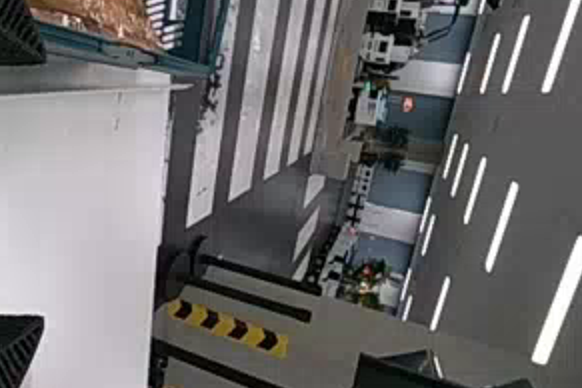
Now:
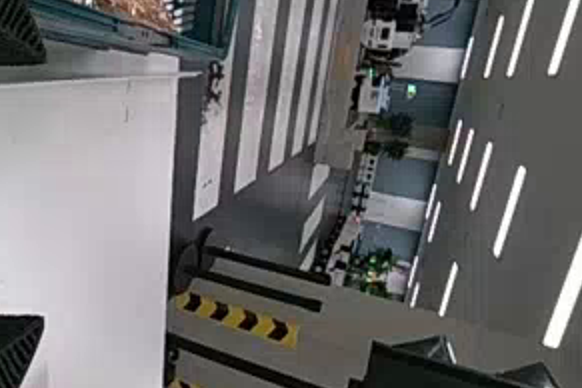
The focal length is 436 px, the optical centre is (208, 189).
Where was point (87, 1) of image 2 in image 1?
[74, 22]
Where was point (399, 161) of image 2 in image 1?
[394, 173]
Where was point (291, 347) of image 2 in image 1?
[279, 357]
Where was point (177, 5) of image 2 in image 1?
[167, 22]
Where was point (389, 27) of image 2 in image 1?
[387, 40]
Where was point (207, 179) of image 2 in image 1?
[201, 187]
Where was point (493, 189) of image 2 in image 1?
[485, 203]
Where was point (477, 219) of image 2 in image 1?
[469, 233]
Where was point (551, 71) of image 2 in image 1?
[544, 88]
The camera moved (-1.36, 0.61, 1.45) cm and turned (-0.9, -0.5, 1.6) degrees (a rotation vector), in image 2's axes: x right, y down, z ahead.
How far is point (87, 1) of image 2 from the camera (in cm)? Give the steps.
Match in image 1: (74, 22)
Lens distortion: small
Corrected for the turn = (74, 22) rotated by (0.9, 0.5, -1.6) degrees = (73, 18)
Parallax in y = 18 − 1 = 17 px
Pixels from centre = 18 − 189 = -171 px
Depth = (focal length × move down − pixels from centre × move ahead) ÷ parallax = (436 × 0.61 − (-171) × 1.45) ÷ 17 = (265.96 − (-247.95)) ÷ 17 = 513.91 ÷ 17 = 30.2 cm
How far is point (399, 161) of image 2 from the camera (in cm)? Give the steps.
Match in image 1: (394, 173)
Lens distortion: small
Corrected for the turn = (394, 173) rotated by (0.9, 0.5, -1.6) degrees = (398, 161)
Parallax in x = 398 − 399 = -1 px, too small to triangulate
Estimated depth ≈ 1381.5 cm
